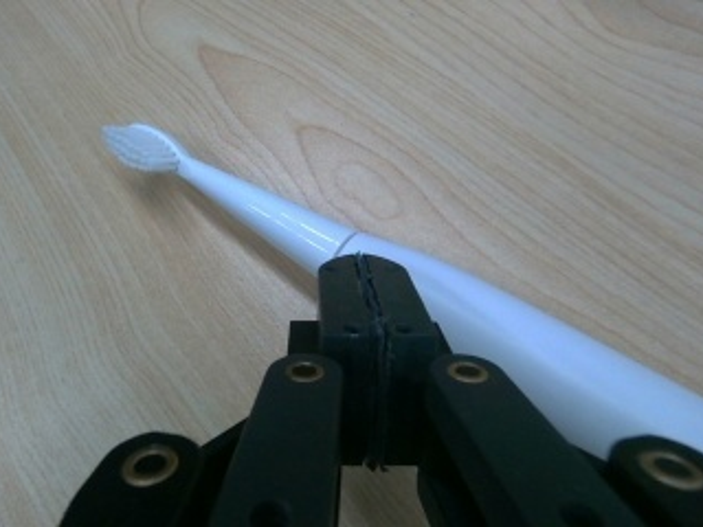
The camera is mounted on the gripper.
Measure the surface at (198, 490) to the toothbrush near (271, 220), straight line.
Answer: About 8.8 cm.
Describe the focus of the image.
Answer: Slightly soft and grainy
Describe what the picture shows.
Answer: A white electric toothbrush lies on a light wood-grain surface, with a closed black gripper in front of it.
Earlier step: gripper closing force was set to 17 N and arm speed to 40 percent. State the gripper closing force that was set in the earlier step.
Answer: 17 N
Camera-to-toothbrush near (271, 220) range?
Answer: About 13.3 cm.
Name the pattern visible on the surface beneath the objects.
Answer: Wood grain
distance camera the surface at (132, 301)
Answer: About 13.4 cm.
